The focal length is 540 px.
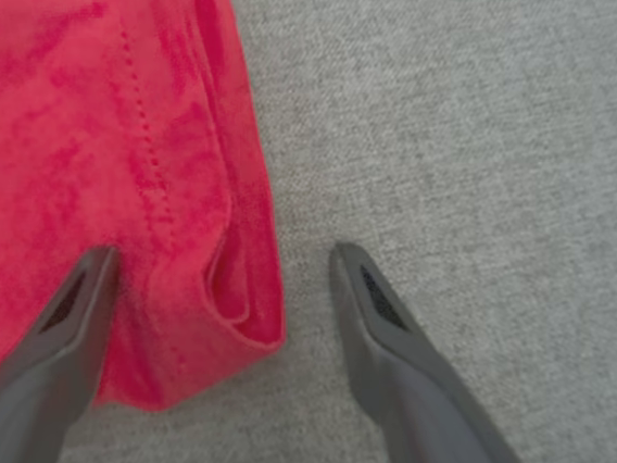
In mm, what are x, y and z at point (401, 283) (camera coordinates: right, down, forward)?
(17, 10, 103)

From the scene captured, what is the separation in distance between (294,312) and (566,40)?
0.083 metres

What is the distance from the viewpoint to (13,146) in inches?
4.05

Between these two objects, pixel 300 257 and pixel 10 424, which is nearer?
pixel 10 424

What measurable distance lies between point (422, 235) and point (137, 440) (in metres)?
0.065

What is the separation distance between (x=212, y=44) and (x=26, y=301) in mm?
65

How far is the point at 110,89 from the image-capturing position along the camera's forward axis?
4.15 inches

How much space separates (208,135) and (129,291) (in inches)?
1.35

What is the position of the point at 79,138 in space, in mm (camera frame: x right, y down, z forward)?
(-46, -19, 104)

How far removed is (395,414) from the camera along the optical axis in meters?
0.076

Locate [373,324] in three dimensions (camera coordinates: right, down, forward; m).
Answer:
(0.010, 0.015, 0.086)

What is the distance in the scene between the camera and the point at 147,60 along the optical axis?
0.107 metres

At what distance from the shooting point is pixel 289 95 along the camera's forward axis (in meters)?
0.111

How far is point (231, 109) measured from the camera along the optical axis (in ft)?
0.360

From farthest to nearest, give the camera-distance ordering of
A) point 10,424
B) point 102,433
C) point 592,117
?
point 592,117 > point 102,433 > point 10,424

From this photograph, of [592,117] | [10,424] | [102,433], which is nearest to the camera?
[10,424]

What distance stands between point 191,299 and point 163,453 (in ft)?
0.091

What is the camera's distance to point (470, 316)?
0.103 m

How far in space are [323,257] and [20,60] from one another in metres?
0.075

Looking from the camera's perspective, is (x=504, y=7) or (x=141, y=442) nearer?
(x=141, y=442)

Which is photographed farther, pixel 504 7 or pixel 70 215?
pixel 504 7

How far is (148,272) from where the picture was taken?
9.9 cm

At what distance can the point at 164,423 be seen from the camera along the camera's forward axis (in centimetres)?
9.2
